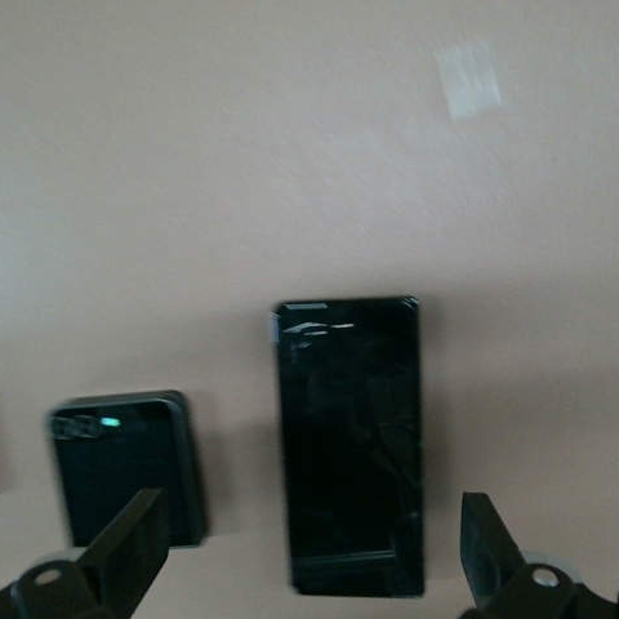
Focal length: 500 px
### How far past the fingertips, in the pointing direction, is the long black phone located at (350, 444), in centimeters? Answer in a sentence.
The forward distance from the fingertips along the tool axis to the long black phone located at (350, 444) is 7.5 cm.

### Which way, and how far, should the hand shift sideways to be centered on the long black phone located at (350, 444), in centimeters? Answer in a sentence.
Taken left-right from the claw, the long black phone located at (350, 444) is located 1.2 cm right.

